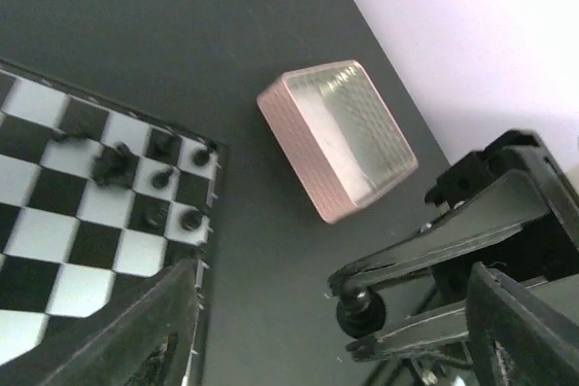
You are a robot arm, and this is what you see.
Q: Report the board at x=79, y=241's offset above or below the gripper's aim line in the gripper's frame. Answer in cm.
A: down by 10.5
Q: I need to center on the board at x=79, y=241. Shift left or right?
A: left
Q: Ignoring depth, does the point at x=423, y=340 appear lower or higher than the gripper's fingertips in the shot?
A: lower
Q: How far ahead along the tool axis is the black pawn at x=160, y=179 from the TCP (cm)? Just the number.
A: 21.0
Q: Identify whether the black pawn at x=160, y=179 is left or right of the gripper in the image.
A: left
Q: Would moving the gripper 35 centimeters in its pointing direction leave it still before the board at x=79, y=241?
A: no
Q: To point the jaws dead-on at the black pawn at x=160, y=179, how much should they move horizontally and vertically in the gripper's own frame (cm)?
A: left by 14.2, down by 9.3
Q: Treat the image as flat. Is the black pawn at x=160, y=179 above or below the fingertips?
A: above
